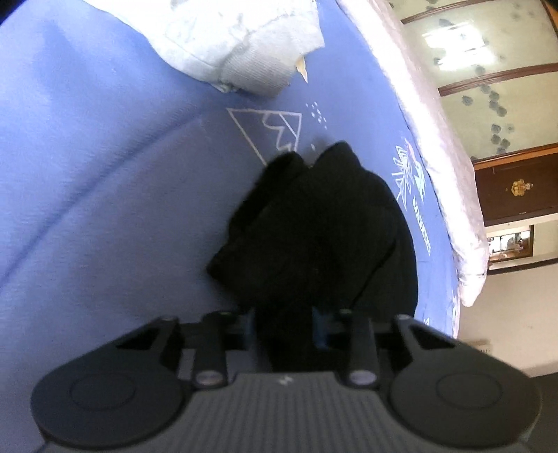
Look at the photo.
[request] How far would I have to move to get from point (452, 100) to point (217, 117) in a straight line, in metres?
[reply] 2.077 m
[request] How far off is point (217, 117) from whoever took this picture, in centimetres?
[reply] 15.7 cm
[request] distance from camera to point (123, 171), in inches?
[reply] 4.2 in
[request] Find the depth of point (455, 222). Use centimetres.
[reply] 75.7 cm
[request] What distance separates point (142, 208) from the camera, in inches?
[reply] 4.5 in
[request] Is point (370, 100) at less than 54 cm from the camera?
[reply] Yes
